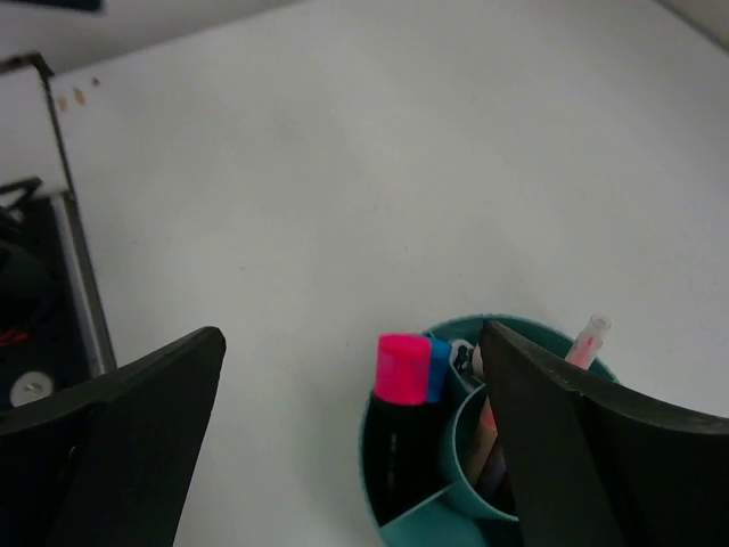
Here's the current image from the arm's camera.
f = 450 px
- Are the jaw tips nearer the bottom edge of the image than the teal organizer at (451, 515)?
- no
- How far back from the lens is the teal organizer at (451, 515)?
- 263 millimetres
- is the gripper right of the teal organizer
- no
